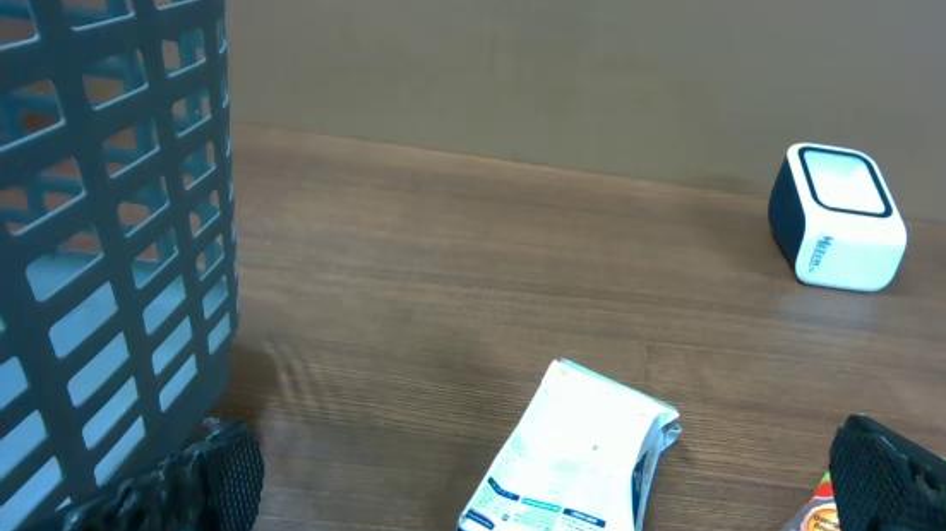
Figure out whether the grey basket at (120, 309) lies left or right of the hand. Looks like left.
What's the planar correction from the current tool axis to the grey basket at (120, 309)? Move the gripper 15.0 cm left and 3.0 cm down.
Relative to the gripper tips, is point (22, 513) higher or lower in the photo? In the photo, point (22, 513) appears lower than the gripper tips.
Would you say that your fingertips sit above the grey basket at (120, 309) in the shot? No.
